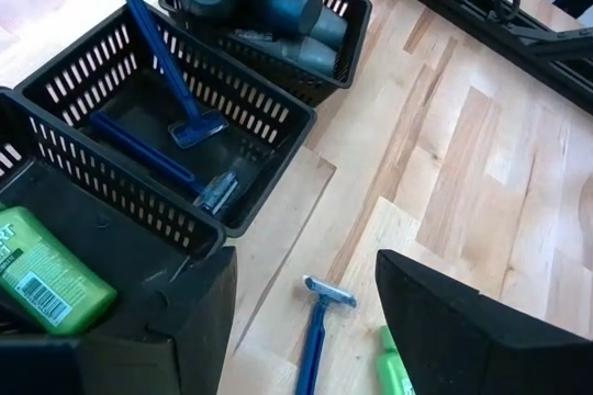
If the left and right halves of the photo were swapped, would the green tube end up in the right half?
yes
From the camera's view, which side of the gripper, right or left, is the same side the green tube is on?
left
